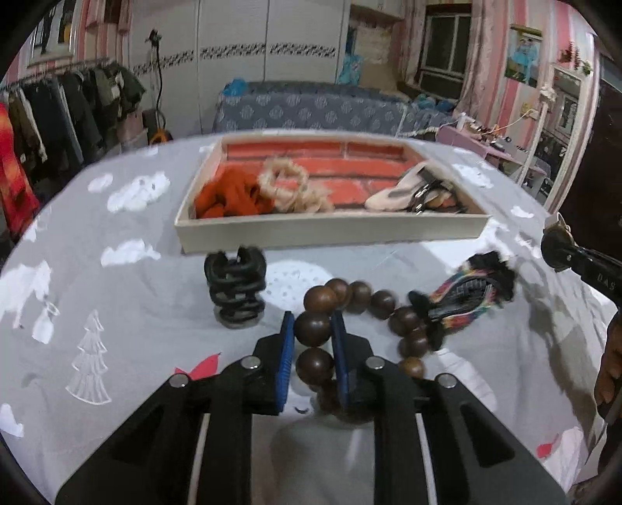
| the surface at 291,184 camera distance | 28.8 centimeters |
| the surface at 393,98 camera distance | 239.3 centimeters |
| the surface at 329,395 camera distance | 10.8 centimeters |
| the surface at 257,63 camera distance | 236.4 centimeters |
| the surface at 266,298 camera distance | 17.0 centimeters |
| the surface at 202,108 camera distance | 256.8 centimeters |
